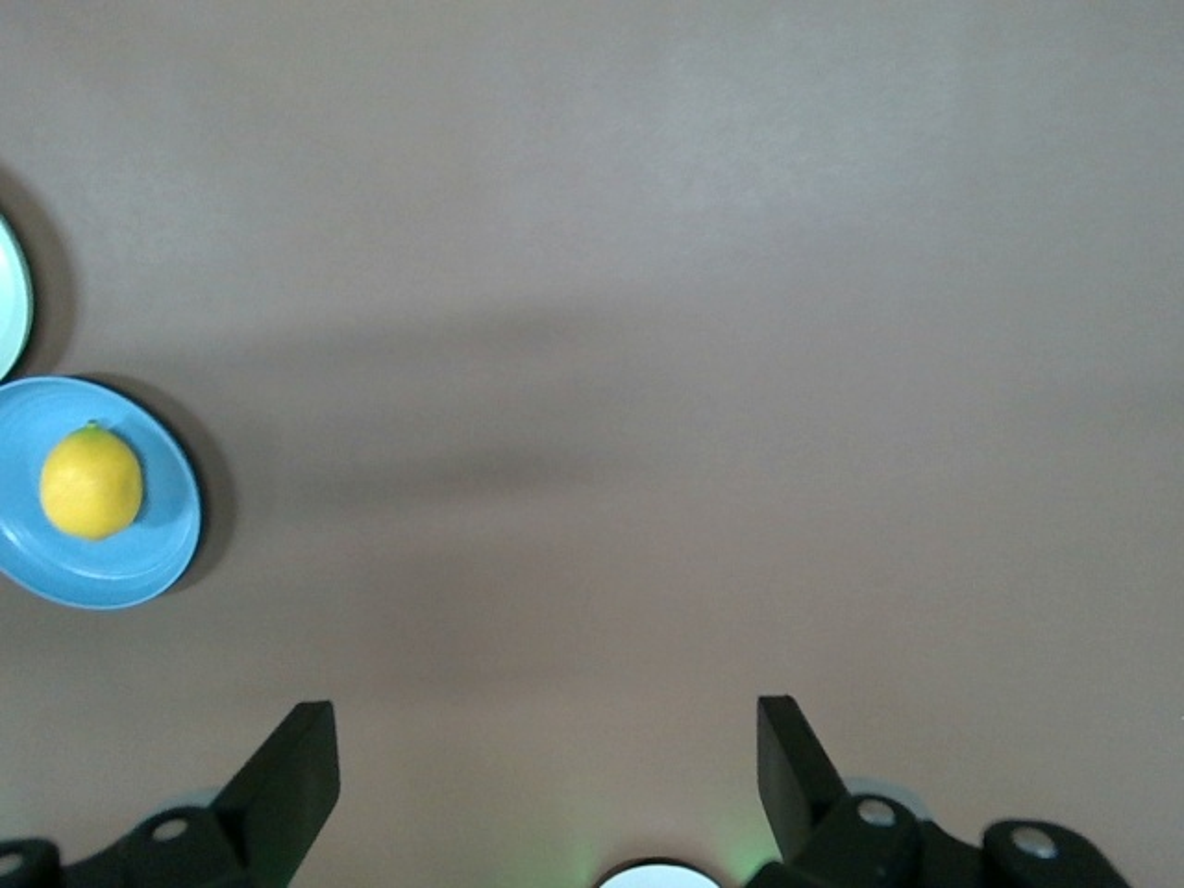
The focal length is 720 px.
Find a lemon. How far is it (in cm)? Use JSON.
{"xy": [93, 481], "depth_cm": 53.1}
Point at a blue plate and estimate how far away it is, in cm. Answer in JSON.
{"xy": [124, 568], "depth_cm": 60.5}
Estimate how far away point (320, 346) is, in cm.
54.9
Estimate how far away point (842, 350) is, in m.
0.533
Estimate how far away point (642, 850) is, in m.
0.681
